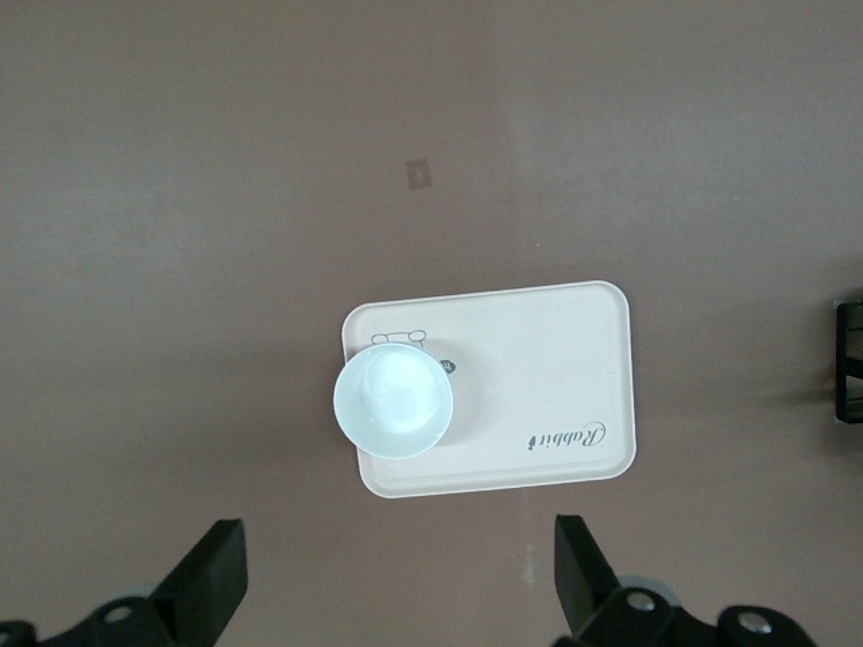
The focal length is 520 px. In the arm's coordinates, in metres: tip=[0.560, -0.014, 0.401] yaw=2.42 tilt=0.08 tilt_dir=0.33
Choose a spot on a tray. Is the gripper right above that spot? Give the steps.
Tray: at (534, 357)
Spot straight below the gripper: (440, 328)
Offset right in the picture ~ 0.101 m
Offset up in the picture ~ -0.034 m
Picture right, in the arm's axes = (cos(yaw), sin(yaw)) = (cos(2.42), sin(2.42)) = (-0.751, 0.661)
Picture up, in the arm's axes = (-sin(yaw), cos(yaw)) = (-0.661, -0.751)
Move = offset right * picture right + offset up * picture up = 0.101 * (-0.751, 0.661) + (-0.034) * (-0.661, -0.751) = (-0.053, 0.092) m
Target = tip + move = (0.560, -0.014) + (-0.053, 0.092) = (0.507, 0.078) m
Distance to move = sqrt((-0.053)**2 + 0.092**2) = 0.106 m
Lined up (within 0.02 m)? 0.106 >= 0.02, so no
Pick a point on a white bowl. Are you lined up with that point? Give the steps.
White bowl: at (394, 391)
Spot straight below the gripper: (440, 328)
Offset right in the picture ~ -0.051 m
Offset up in the picture ~ -0.065 m
Picture right, in the arm's axes = (cos(yaw), sin(yaw)) = (cos(2.42), sin(2.42)) = (-0.751, 0.661)
Picture up, in the arm's axes = (-sin(yaw), cos(yaw)) = (-0.661, -0.751)
Move = offset right * picture right + offset up * picture up = -0.051 * (-0.751, 0.661) + (-0.065) * (-0.661, -0.751) = (0.081, 0.015) m
Target = tip + move = (0.560, -0.014) + (0.081, 0.015) = (0.641, 0.001) m
Distance to move = sqrt(0.081**2 + 0.015**2) = 0.082 m
Lined up (within 0.02 m)? 0.082 >= 0.02, so no
